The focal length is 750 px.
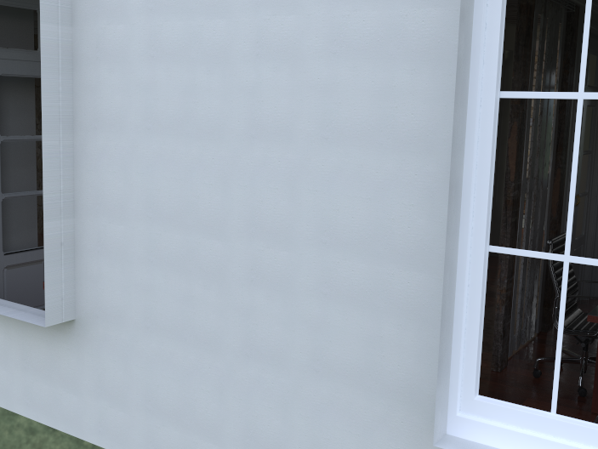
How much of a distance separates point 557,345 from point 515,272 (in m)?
3.24

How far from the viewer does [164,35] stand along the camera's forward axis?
3.58m

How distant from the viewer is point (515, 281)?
585 centimetres

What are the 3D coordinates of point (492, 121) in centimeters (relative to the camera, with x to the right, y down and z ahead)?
(68, -36, 266)

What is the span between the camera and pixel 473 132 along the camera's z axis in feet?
8.81

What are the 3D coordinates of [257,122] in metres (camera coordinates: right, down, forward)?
(-0.19, -0.46, 3.35)

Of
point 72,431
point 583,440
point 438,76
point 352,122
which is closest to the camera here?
point 583,440

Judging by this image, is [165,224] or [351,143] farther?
[165,224]

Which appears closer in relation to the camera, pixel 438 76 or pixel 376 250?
pixel 438 76

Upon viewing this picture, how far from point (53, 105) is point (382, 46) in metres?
1.84

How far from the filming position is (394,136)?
9.84 feet

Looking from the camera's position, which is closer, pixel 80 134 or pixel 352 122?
pixel 352 122

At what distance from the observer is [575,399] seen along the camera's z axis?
5.14 metres

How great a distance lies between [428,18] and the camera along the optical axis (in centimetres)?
287

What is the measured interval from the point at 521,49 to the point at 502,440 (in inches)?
129

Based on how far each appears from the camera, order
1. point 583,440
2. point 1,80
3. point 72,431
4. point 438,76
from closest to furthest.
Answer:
point 583,440 → point 438,76 → point 72,431 → point 1,80

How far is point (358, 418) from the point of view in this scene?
3.24 metres

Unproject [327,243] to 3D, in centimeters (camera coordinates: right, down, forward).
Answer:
(12, 8, 322)

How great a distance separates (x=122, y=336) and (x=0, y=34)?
3.09 metres

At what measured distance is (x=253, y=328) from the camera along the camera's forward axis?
11.4 ft

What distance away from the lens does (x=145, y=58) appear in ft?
12.0

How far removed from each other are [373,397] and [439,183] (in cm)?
95

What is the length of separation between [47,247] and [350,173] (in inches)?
70.2
